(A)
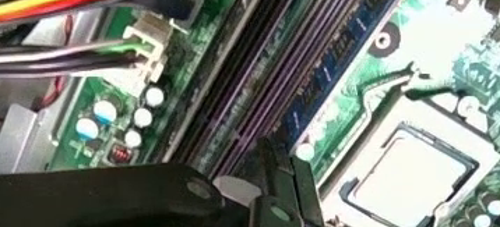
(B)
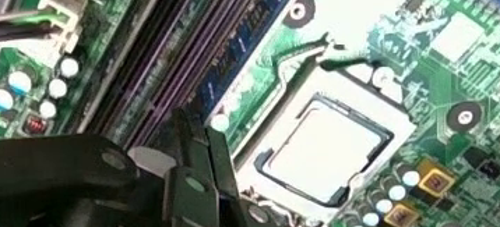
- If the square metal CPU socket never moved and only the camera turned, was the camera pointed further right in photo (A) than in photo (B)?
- No
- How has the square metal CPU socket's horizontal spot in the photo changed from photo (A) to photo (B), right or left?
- Left
